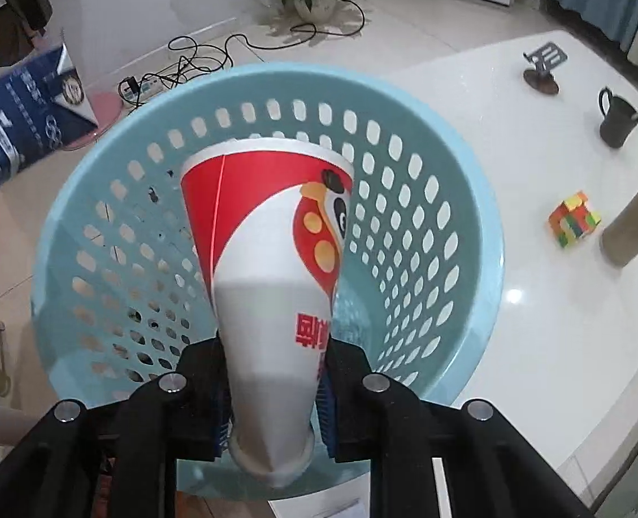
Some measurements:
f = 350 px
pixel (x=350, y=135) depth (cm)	24.9
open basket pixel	(x=95, y=229)
